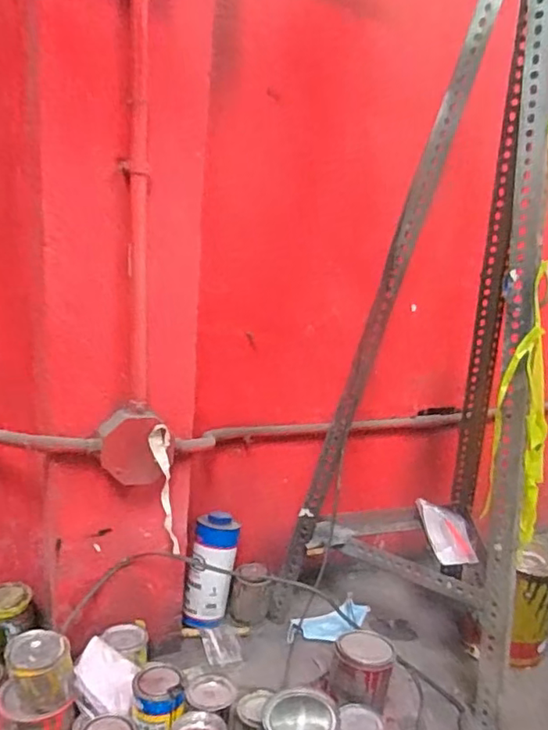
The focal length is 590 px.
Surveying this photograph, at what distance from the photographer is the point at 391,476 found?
4.192 ft

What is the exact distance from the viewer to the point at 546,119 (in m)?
0.833

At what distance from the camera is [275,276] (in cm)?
107.6

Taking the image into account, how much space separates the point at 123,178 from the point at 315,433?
568 millimetres

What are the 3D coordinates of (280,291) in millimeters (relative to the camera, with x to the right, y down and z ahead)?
(16, -119, 1083)

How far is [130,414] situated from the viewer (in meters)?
0.843

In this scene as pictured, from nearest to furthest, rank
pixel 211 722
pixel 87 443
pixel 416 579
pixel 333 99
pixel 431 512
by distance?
pixel 211 722
pixel 87 443
pixel 416 579
pixel 333 99
pixel 431 512

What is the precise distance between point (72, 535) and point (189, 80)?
0.640 meters

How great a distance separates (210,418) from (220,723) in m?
0.500

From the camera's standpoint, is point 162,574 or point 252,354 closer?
point 162,574

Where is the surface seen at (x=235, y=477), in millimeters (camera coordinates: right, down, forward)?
(-71, 227, 1142)

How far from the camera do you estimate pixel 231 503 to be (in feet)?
3.788

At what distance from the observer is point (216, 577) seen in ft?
3.401

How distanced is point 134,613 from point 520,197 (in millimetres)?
860

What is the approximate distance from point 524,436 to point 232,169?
0.613 metres

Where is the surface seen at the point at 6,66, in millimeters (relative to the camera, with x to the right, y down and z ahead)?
(-324, -355, 829)

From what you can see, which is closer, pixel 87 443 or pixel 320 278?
pixel 87 443

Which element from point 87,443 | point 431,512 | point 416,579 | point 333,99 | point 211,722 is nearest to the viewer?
point 211,722

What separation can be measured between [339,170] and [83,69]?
455 mm

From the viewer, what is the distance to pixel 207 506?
1096 mm

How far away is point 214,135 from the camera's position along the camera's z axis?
96.8cm

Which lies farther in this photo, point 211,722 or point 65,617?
point 65,617

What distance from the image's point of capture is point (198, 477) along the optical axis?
105.9 cm
